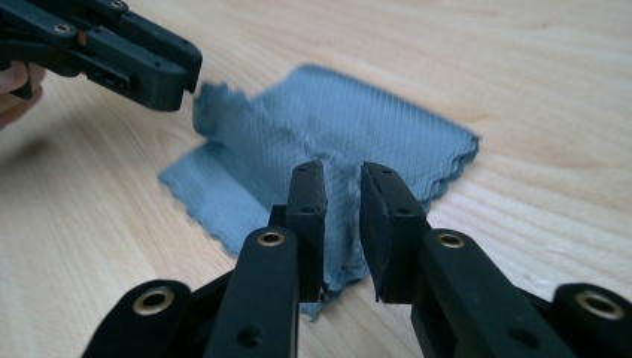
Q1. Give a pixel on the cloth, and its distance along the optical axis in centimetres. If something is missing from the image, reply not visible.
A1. (351, 127), 15.9 centimetres

